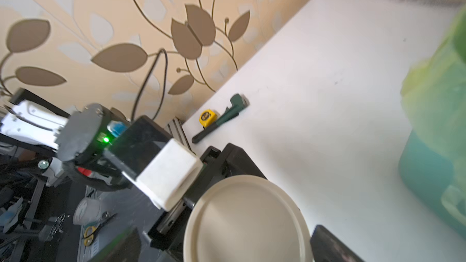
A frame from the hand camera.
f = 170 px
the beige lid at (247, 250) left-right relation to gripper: Right.
